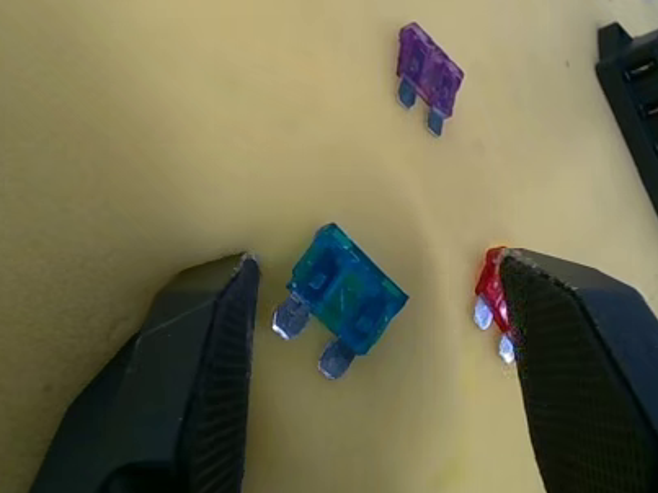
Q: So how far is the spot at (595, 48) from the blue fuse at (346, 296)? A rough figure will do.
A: Close to 17 centimetres.
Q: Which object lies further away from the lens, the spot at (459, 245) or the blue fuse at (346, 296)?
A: The more distant is the spot at (459, 245).
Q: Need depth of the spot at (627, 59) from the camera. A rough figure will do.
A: Close to 23 centimetres.
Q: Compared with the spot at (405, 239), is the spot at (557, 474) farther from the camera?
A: No.
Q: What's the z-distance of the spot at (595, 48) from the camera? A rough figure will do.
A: Estimated at 22 centimetres.
